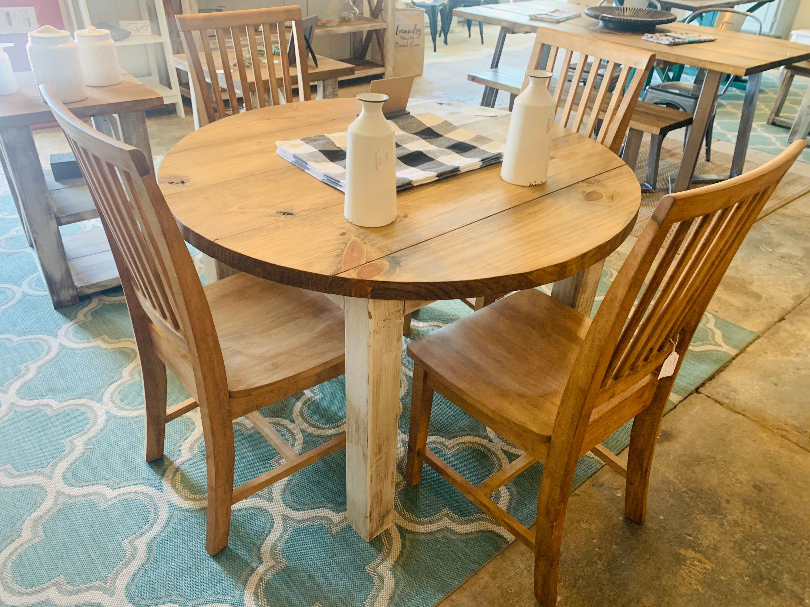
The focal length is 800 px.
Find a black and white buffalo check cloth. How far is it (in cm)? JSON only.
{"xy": [413, 151], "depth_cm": 173.6}
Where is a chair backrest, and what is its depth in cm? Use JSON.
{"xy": [663, 291], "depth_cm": 128.0}
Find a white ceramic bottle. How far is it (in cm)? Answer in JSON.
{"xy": [371, 166], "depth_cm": 135.9}
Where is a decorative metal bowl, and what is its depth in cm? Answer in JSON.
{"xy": [630, 18], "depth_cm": 337.7}
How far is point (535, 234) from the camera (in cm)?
145.7
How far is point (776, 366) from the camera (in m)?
2.33
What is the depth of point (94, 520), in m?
1.72
